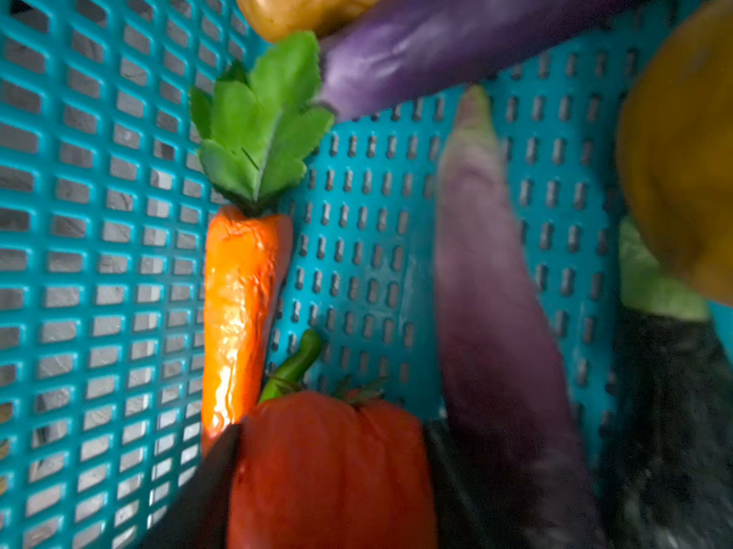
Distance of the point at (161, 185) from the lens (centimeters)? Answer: 11.4 cm
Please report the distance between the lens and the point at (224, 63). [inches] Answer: 4.8 in
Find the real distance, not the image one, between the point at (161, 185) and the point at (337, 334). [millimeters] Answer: 94 mm
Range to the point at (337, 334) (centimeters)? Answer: 13.8 cm
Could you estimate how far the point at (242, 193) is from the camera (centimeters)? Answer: 11.3 cm
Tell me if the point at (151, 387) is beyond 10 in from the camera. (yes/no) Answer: No
